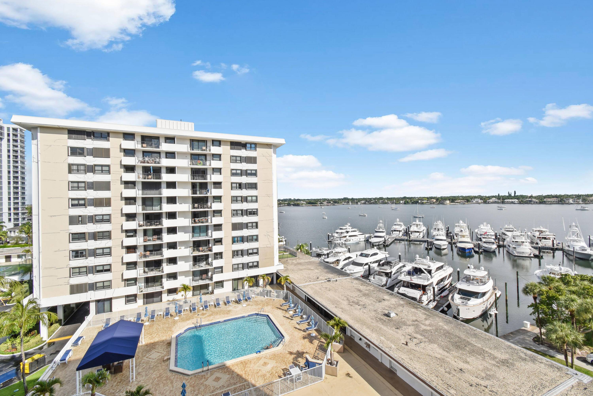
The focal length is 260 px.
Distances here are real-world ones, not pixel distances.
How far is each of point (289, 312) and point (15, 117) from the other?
3229cm

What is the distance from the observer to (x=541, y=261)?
62469mm

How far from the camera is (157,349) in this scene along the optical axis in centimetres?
2131

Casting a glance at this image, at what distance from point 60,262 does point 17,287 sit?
7904 mm

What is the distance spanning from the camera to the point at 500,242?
75.8 metres

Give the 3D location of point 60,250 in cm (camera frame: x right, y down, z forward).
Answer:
(-2362, 526, 2644)

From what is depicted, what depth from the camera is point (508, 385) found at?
46.4 ft

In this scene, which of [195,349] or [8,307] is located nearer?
[195,349]

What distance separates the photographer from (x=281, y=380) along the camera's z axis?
655 inches

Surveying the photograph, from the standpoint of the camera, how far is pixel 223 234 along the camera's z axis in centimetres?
3322

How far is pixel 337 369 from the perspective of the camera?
1806 centimetres

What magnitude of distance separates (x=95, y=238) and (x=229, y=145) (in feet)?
58.8

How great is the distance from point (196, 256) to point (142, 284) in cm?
635

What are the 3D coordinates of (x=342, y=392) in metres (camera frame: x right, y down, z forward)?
(2.87, 12.07, 16.41)

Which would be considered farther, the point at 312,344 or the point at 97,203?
the point at 97,203

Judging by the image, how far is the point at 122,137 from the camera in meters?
29.2

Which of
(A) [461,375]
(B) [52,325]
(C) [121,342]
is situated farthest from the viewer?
(B) [52,325]

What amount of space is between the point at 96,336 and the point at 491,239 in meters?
86.2

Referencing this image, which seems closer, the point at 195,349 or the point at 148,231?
the point at 195,349

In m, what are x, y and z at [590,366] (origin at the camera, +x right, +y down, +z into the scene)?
(23.25, 13.35, 20.88)

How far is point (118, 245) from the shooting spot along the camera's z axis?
94.5ft

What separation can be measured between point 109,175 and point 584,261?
93.1 metres

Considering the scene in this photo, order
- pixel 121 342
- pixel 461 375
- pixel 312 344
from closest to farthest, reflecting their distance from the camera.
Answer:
pixel 461 375
pixel 121 342
pixel 312 344
